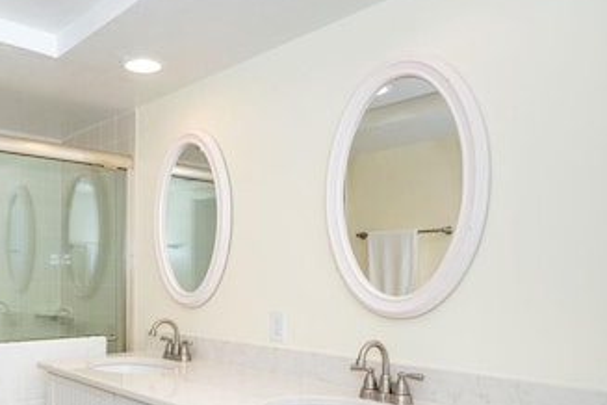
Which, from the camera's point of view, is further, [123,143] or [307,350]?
[123,143]

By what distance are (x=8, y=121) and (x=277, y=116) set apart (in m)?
1.79

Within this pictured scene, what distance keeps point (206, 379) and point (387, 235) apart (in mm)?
796

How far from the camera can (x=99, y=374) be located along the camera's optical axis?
1941mm

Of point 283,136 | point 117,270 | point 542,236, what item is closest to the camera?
point 542,236

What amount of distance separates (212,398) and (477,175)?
98 cm

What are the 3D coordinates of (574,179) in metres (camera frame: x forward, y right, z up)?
(1.49, 0.64, 0.04)

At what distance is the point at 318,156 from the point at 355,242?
0.34 meters

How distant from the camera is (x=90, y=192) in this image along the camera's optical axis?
265 cm

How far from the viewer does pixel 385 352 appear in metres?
1.66

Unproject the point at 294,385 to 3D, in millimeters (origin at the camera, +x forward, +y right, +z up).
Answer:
(1845, -34, -624)

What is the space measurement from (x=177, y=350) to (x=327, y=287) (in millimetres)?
841

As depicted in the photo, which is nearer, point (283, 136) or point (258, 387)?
point (258, 387)

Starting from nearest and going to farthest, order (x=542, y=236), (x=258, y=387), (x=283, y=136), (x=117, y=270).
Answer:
1. (x=542, y=236)
2. (x=258, y=387)
3. (x=283, y=136)
4. (x=117, y=270)

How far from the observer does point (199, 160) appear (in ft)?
8.14

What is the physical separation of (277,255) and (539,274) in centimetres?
90

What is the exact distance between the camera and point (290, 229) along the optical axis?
207cm

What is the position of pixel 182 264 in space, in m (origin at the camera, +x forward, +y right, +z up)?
(2.51, -0.57, -0.29)

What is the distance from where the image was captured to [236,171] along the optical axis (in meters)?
2.32

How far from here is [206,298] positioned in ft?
7.67

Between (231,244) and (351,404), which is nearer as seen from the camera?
(351,404)

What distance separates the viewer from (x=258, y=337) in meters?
2.12

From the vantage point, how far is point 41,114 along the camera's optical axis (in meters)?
2.90
